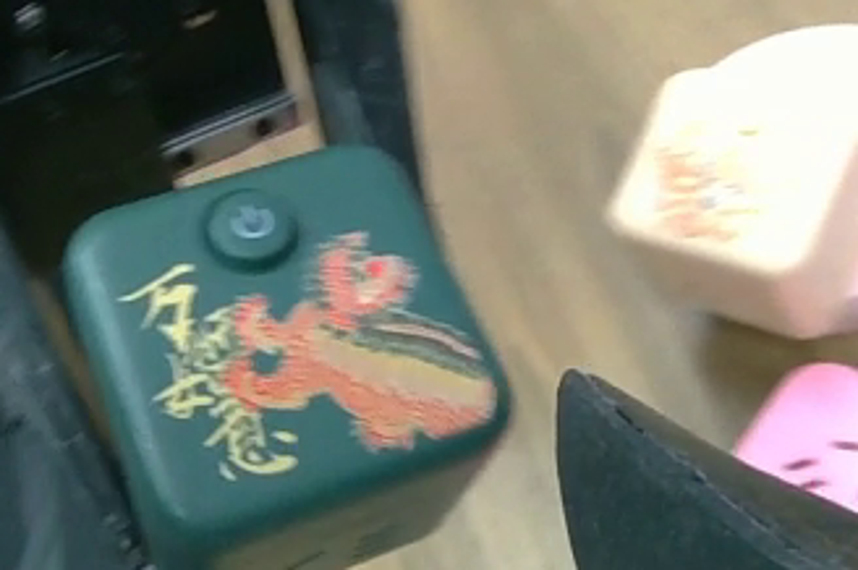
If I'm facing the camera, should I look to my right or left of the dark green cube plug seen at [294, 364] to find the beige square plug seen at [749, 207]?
left

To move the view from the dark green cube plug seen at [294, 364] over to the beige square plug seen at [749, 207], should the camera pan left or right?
right

